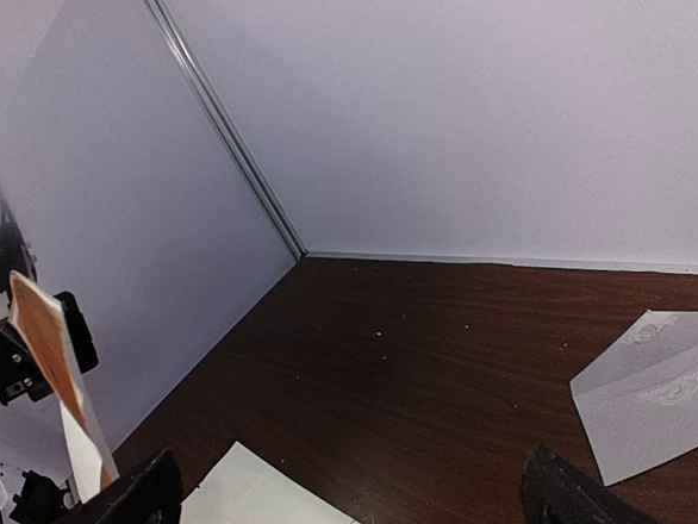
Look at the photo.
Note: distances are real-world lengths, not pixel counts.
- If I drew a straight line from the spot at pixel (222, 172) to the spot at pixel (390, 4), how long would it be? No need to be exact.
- Approx. 55 cm.
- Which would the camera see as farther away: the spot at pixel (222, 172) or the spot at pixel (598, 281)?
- The spot at pixel (222, 172).
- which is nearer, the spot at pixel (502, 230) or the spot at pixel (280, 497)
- The spot at pixel (280, 497).
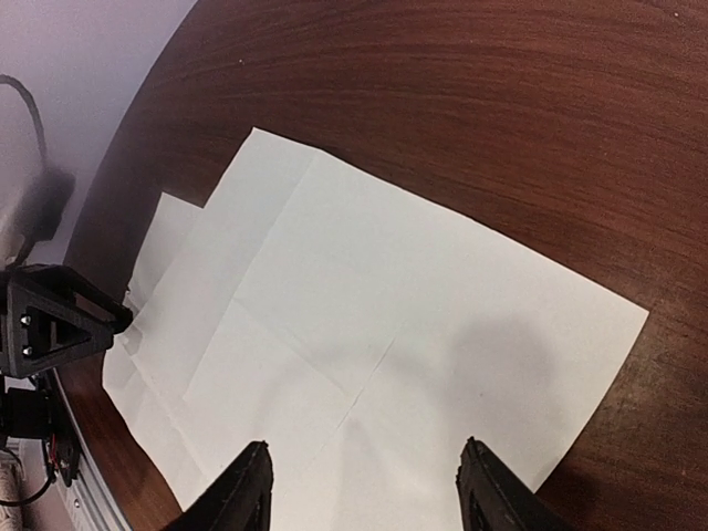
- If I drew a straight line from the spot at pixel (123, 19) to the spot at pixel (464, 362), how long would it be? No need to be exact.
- Approx. 66 cm.
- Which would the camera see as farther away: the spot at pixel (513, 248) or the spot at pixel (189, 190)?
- The spot at pixel (189, 190).
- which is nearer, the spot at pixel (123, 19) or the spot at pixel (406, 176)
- The spot at pixel (406, 176).
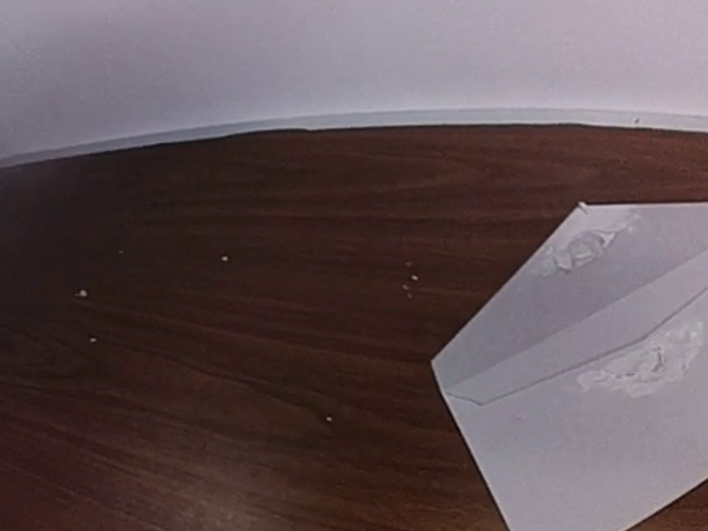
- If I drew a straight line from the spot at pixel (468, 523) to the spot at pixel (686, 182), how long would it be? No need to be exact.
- Approx. 26 cm.
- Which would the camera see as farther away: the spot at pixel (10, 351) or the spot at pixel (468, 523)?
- The spot at pixel (10, 351).
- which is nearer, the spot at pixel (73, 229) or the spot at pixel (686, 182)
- The spot at pixel (686, 182).
